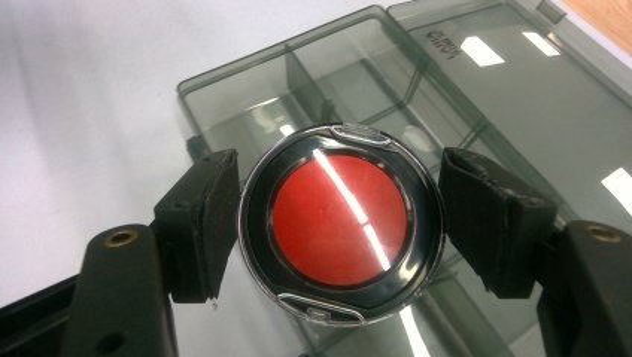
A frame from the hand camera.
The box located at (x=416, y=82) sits 201 millimetres from the camera.
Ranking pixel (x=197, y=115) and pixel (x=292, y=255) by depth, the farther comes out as pixel (x=197, y=115).
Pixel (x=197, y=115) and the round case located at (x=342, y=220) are 160 millimetres apart.
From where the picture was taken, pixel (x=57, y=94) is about 215 millimetres away.
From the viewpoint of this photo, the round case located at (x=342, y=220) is 85 millimetres away.
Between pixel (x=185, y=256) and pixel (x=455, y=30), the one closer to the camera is pixel (x=185, y=256).
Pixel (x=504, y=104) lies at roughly 217 millimetres from the camera.
